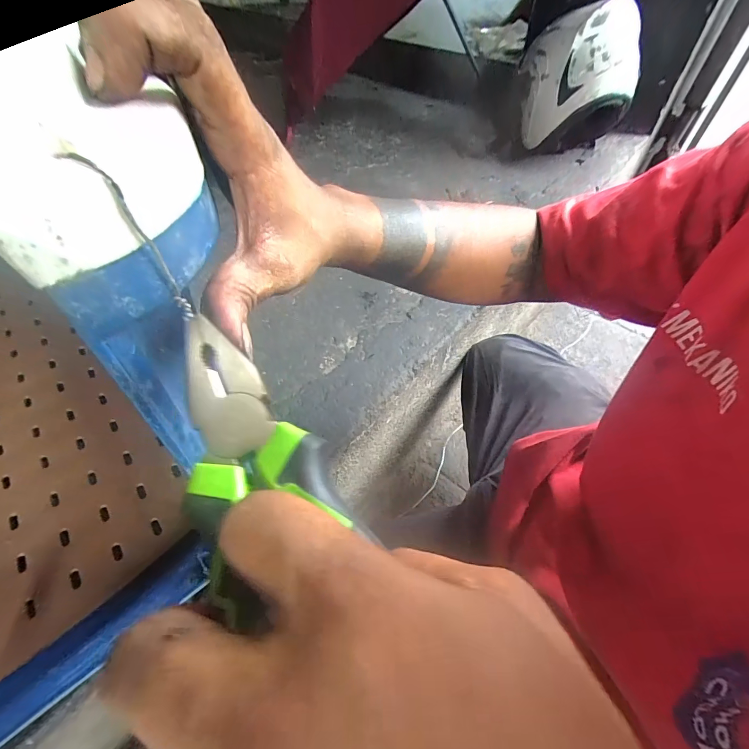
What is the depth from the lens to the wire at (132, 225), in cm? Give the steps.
Edges: (65, 151), (195, 312)
True size parallel to the image plane ≈ 6.6 cm
Apparent size = √((195 - 65)² + (312 - 151)²) = 207 px
Focal length ≈ 380 px
Depth = focal length × true size / apparent size = 380 × 6.6 / 207 = 12.1 cm
